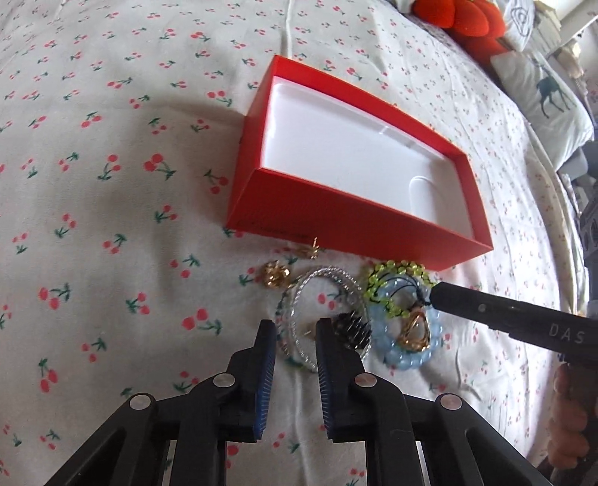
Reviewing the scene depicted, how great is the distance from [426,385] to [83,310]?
0.732ft

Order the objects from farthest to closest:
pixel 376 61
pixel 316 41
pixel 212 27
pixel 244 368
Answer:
pixel 376 61 > pixel 316 41 > pixel 212 27 > pixel 244 368

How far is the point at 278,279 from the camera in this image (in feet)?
0.493

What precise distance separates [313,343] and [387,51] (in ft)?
1.242

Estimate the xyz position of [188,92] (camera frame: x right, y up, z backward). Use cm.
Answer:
(-7.8, 11.3, -16.0)

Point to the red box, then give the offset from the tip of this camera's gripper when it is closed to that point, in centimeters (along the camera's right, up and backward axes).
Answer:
[336, 232], offset (2.1, 4.5, -2.0)

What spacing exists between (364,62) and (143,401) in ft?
1.169

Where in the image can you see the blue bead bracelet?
(396, 359)

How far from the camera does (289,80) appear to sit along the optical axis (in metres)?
0.149

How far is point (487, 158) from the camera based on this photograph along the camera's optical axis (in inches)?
13.51

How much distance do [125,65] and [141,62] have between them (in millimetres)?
14

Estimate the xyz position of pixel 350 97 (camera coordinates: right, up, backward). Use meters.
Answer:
(0.035, 0.104, -0.162)

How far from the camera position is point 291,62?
5.48 inches

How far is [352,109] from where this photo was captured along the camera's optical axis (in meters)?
0.167

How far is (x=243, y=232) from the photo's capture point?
152mm

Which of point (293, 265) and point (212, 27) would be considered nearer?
point (293, 265)

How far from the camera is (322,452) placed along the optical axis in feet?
0.405

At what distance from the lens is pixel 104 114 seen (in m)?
0.129

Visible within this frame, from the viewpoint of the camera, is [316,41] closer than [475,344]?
No
